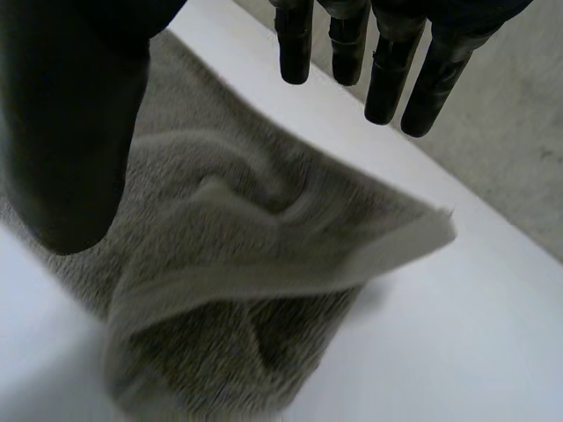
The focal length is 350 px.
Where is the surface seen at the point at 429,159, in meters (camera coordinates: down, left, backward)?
(-0.081, -0.251, -0.572)

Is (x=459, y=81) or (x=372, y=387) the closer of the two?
(x=372, y=387)

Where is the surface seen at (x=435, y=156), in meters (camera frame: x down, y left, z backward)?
(-0.086, -0.263, -0.576)

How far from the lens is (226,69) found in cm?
42.8

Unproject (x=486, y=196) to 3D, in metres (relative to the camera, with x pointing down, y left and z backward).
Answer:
(-0.019, -0.336, -0.554)

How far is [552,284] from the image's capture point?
1.455 ft

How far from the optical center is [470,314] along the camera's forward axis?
0.962 ft

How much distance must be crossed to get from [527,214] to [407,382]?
45.5 cm

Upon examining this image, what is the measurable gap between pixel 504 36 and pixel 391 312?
0.457 metres

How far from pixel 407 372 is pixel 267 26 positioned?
0.637 m

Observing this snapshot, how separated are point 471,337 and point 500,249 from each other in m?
0.224

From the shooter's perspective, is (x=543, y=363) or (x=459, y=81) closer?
(x=543, y=363)

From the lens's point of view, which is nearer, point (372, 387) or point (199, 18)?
point (372, 387)

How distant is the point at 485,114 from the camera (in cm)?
52.0

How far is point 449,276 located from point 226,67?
1.132ft

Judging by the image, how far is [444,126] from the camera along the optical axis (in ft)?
1.817

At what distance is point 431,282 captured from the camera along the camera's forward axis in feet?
0.968

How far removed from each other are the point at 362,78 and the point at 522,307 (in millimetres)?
418

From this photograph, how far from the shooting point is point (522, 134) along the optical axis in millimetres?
503

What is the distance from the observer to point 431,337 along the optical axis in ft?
0.811

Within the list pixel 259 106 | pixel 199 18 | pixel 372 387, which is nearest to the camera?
pixel 372 387

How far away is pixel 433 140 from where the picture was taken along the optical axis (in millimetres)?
570

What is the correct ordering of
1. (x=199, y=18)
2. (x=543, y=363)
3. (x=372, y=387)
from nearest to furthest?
(x=372, y=387) < (x=543, y=363) < (x=199, y=18)
